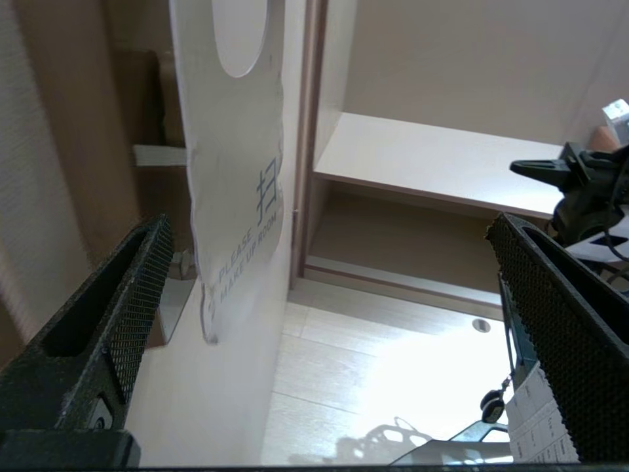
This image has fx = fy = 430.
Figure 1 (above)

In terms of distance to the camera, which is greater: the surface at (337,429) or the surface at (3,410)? the surface at (337,429)
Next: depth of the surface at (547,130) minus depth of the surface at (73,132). 1.278 meters
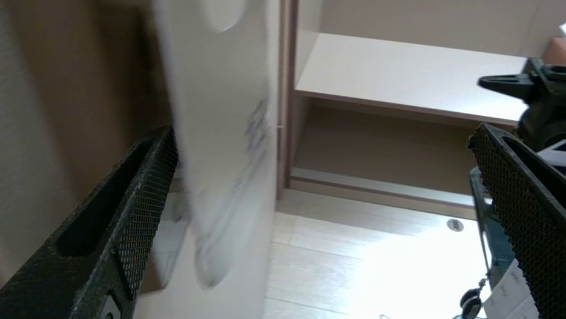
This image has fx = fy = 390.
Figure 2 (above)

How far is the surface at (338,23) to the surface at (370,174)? 0.606 meters
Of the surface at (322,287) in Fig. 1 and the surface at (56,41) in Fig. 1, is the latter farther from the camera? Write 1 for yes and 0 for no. 0
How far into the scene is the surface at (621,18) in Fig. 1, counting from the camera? 1.179 meters
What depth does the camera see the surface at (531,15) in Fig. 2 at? 1.266 meters
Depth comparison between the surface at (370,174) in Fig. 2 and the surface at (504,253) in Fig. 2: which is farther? the surface at (370,174) in Fig. 2
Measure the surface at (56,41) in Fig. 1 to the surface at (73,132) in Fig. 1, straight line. 0.025 meters
